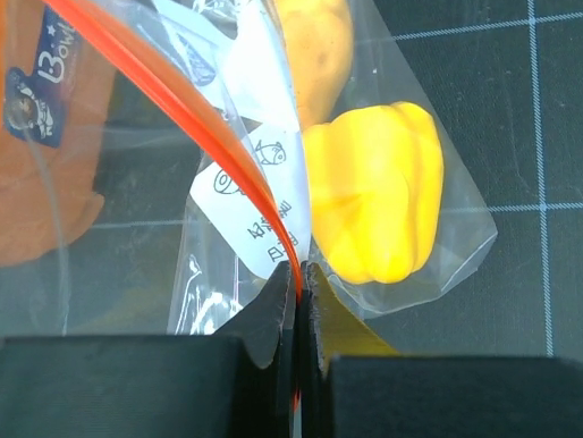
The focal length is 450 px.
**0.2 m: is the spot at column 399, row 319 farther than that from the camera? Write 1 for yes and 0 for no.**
1

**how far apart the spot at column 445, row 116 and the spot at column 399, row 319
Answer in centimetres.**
Estimated: 12.1 cm.

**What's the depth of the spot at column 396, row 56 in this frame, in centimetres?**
It's roughly 26.6 cm from the lens.

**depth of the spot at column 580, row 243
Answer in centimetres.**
23.3 cm, roughly.

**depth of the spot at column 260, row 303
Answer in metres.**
It's roughly 0.101 m from the lens.

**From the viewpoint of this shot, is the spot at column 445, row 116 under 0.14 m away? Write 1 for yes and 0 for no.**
0

